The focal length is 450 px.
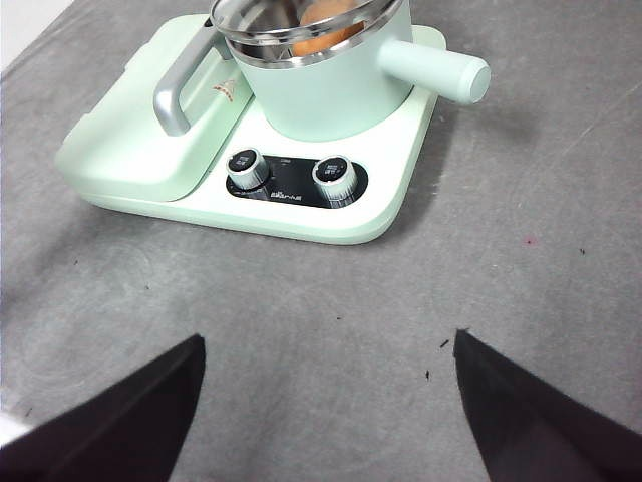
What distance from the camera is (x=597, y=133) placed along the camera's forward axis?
1.293 ft

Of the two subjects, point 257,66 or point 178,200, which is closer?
point 257,66

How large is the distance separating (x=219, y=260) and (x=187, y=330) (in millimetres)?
72

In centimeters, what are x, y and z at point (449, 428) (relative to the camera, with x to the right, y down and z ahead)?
(7.9, 12.3, 29.7)

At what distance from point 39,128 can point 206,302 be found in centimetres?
47.6

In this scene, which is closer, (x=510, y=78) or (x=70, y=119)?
(x=510, y=78)

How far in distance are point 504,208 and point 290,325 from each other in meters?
0.20

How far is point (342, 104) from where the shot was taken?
370mm

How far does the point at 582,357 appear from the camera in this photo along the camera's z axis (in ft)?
0.98

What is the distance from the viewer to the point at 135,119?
448mm

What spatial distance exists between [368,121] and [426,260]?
12.9cm

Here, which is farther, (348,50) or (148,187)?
(148,187)

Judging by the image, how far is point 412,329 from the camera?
1.120 feet

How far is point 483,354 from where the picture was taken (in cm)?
10.6

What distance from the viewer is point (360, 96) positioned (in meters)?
0.37

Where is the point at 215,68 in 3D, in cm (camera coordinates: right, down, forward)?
(-11.1, -16.7, 44.4)

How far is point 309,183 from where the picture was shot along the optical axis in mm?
380
